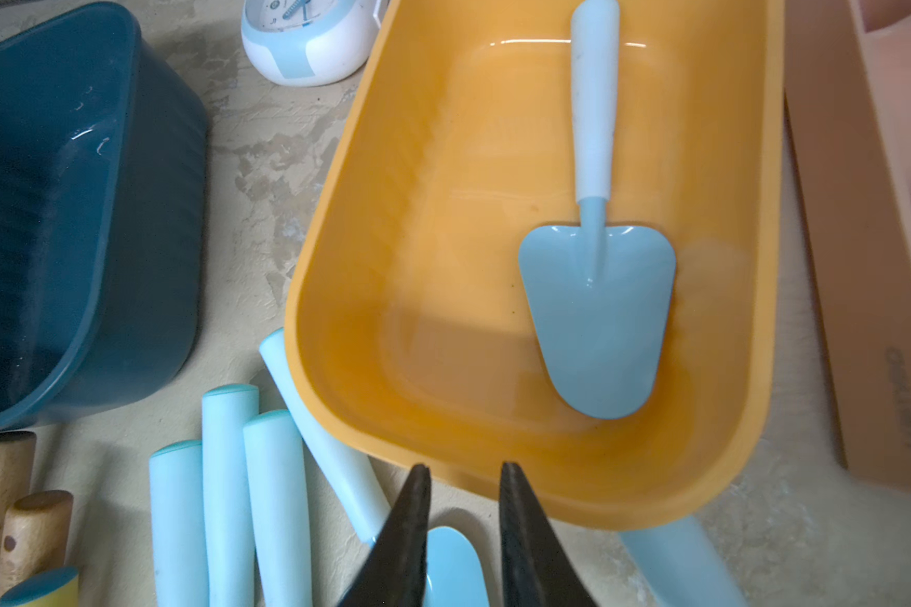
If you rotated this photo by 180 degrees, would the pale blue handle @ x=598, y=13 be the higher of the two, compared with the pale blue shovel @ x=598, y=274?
No.

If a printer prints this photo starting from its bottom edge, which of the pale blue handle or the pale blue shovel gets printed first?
The pale blue shovel.

